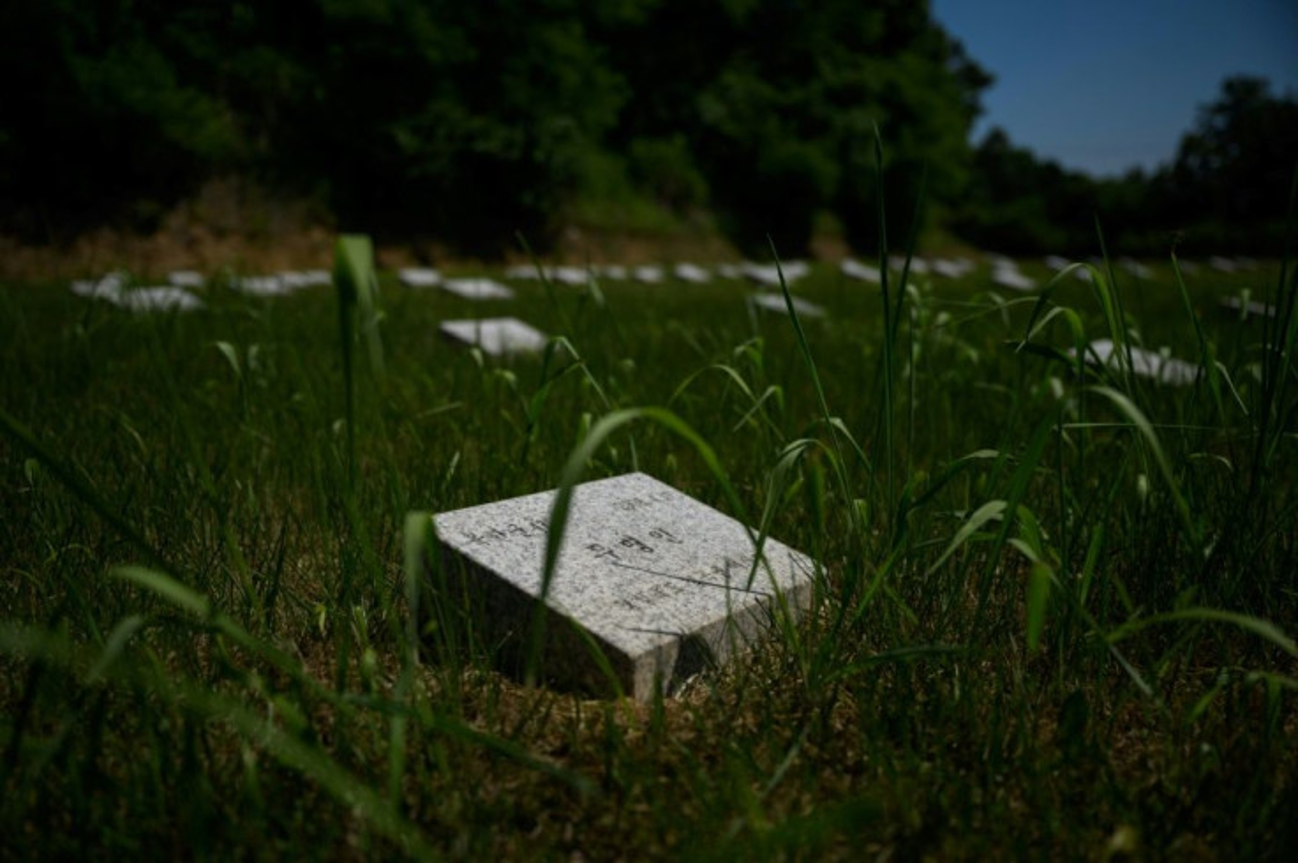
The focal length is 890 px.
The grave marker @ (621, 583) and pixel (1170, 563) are 66.2 centimeters apart.
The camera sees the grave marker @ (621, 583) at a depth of 106.9 centimeters.
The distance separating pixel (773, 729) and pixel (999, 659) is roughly 27.8 centimeters.
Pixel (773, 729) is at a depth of 95.7 centimeters.
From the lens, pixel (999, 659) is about 101.3 centimeters away.
